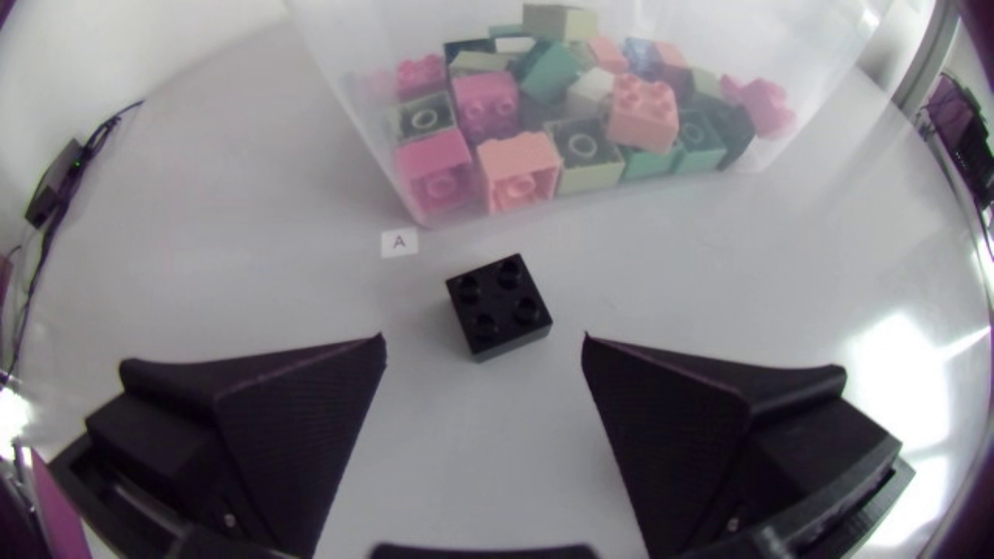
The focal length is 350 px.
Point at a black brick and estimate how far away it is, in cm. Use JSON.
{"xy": [500, 312], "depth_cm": 12.7}
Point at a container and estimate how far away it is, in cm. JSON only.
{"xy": [375, 93], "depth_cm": 9.1}
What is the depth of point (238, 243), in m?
0.17
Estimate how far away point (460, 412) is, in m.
0.13
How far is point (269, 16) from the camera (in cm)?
33.3
